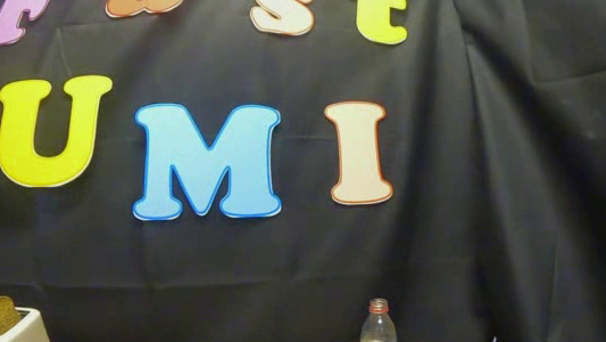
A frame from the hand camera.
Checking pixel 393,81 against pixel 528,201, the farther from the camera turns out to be pixel 393,81.
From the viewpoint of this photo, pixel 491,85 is 899 mm away.
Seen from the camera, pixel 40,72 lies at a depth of 767 mm.
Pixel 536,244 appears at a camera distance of 687 mm.
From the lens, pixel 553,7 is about 710 mm away.
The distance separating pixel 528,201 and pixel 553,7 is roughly 601 mm.
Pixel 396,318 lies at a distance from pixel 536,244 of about 425 mm.
